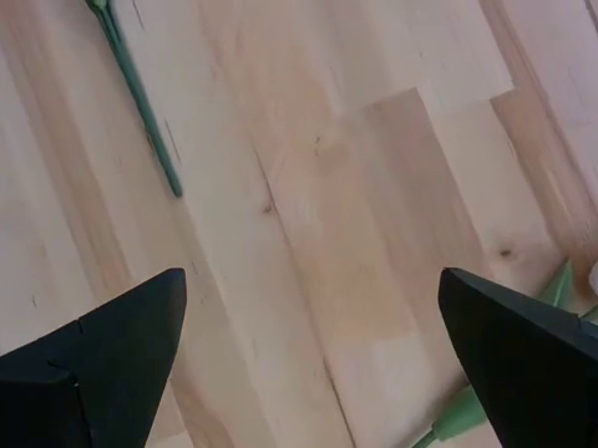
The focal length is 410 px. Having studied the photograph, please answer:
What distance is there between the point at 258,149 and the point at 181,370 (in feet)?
0.42

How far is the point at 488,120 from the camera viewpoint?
20.3 centimetres

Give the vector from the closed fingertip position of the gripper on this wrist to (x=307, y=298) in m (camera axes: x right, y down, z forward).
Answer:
(-0.003, 0.021, 0.102)

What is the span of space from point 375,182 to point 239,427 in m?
0.15

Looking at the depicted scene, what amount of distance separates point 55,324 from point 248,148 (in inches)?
5.87

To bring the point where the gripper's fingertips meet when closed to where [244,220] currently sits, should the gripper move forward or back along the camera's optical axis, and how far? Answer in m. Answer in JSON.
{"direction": "forward", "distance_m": 0.105}

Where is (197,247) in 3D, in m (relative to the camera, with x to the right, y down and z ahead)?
(-0.055, 0.012, 0.217)

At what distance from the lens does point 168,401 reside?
21.9 centimetres

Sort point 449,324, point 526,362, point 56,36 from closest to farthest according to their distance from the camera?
point 526,362 → point 449,324 → point 56,36

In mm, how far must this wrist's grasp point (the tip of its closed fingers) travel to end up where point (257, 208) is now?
111

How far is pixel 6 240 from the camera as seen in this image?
227mm

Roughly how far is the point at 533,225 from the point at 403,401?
110 mm

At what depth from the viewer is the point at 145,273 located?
0.22m

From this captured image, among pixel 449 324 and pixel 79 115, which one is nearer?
pixel 449 324

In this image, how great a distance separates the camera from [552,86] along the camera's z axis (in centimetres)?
20.0

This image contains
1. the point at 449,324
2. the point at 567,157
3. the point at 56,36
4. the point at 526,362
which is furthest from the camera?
the point at 56,36

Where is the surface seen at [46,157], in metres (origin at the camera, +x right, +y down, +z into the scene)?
(-0.145, -0.038, 0.225)

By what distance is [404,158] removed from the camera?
0.21m

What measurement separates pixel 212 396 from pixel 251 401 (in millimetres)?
21

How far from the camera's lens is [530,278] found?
20.2 cm

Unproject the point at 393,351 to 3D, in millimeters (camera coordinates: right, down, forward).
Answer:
(48, 65, 208)

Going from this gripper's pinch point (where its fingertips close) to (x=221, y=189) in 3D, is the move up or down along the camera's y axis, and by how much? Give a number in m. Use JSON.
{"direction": "up", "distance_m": 0.036}

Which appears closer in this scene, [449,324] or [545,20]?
[449,324]

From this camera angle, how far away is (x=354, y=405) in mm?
210

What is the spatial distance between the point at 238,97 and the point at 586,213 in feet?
0.60

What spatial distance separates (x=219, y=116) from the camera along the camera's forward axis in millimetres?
216
